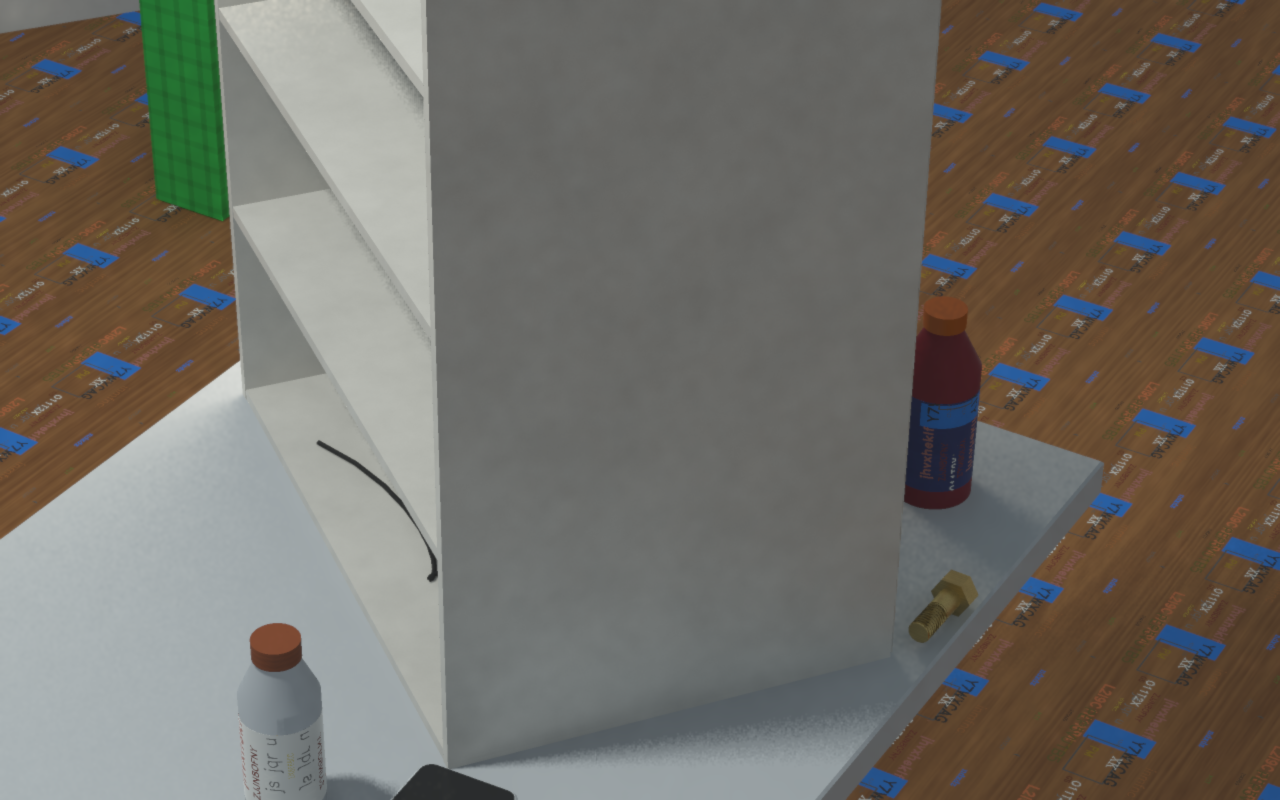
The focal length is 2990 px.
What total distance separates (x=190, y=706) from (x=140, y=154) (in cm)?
197.4

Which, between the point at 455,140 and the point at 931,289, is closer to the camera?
the point at 455,140

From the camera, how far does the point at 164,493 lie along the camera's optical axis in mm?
2092

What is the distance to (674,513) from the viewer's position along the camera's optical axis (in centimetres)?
181.3

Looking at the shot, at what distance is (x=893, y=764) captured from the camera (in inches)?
110.60

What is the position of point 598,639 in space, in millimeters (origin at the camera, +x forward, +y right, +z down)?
(1842, -26, 147)

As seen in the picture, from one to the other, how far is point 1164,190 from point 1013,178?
0.19m

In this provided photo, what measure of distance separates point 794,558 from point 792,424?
0.10 m

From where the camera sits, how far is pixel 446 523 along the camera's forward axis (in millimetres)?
1749

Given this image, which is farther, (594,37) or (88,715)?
(88,715)

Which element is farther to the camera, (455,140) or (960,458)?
(960,458)

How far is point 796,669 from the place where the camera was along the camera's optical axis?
6.306 ft

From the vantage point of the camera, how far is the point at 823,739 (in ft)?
6.17

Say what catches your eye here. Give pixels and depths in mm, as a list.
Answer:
- bolt (943, 605): 1965 mm

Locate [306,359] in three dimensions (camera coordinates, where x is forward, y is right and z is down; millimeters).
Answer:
(2195, -245, -30)

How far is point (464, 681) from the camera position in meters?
1.82

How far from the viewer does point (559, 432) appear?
1.75 meters

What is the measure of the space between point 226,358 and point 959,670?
95.4 centimetres
